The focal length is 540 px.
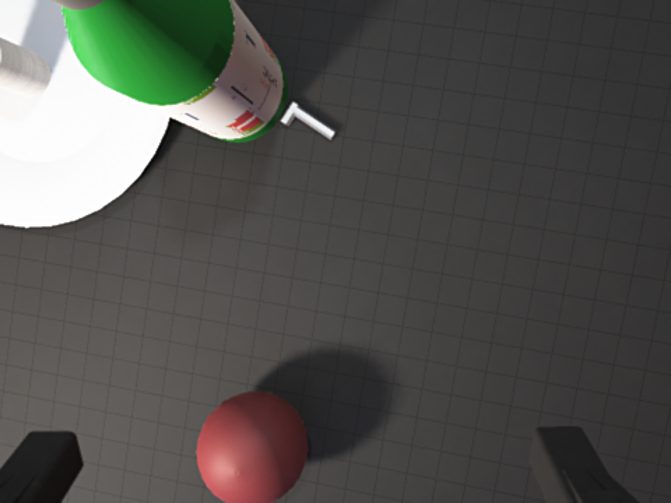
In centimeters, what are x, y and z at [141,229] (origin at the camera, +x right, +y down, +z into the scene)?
(-13.0, -1.5, 36.6)

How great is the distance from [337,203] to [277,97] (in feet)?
0.25

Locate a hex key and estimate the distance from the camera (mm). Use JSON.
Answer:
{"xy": [308, 119], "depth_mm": 343}

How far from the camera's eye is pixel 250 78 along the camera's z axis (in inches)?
10.76

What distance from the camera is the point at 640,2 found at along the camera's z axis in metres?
0.32

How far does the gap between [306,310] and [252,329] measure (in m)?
0.04

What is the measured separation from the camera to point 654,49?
32.1cm

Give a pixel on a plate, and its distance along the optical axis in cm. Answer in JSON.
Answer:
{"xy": [14, 133], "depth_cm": 36.9}

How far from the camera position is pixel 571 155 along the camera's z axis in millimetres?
330

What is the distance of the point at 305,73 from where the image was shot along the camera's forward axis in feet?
1.14

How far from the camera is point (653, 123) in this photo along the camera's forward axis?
0.32 m

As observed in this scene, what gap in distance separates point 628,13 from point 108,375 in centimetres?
40.8

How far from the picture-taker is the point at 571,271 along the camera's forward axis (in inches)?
13.16

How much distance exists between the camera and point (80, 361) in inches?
14.85

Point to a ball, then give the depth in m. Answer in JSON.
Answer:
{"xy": [252, 449], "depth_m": 0.299}

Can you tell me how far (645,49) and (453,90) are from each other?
4.57 inches

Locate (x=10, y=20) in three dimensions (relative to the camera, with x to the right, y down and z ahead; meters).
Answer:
(-0.217, -0.154, 0.365)

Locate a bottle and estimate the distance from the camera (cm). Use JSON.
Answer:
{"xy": [182, 60], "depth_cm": 21.5}

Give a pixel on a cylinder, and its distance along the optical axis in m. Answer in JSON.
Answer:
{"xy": [2, 63], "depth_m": 0.321}
